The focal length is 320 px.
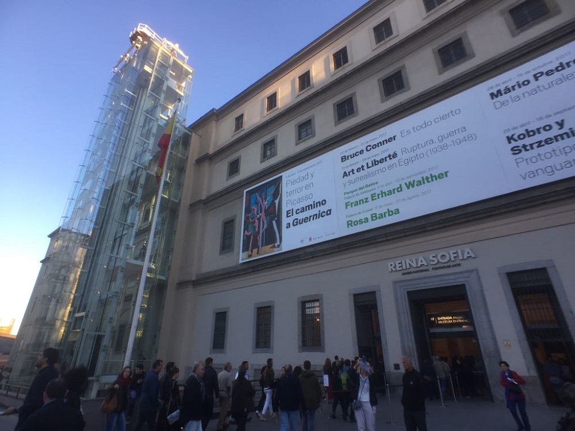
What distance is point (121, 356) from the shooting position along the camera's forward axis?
821 inches

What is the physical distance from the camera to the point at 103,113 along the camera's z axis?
88.0ft

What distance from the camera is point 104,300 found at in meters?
18.3

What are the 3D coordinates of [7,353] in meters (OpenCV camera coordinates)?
(-41.50, 20.51, 47.78)

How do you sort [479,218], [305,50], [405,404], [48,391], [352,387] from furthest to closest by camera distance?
[305,50] > [479,218] > [352,387] > [405,404] > [48,391]

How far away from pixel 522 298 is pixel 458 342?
7.19 meters

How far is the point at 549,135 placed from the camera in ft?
38.2

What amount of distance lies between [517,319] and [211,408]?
10.2 metres

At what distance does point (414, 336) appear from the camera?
42.5 feet

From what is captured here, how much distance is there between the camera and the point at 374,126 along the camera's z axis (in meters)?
17.3

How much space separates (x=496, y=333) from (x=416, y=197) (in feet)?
19.4

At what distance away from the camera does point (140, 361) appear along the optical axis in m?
20.1

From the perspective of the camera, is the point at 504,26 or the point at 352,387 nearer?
the point at 352,387

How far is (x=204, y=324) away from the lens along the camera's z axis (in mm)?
20703

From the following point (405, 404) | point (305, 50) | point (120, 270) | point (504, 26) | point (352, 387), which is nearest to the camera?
point (405, 404)

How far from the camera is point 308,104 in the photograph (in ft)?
70.2

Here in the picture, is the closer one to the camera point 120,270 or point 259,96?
point 120,270

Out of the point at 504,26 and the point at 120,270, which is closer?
the point at 504,26

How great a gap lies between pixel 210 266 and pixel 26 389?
10.9 meters

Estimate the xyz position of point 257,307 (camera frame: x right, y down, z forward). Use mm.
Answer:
(-1709, 5294, 18594)

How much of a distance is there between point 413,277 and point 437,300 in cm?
158

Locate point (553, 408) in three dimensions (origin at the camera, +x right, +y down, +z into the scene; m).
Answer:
(7.88, 5.73, 9.54)

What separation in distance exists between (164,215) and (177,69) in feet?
47.1
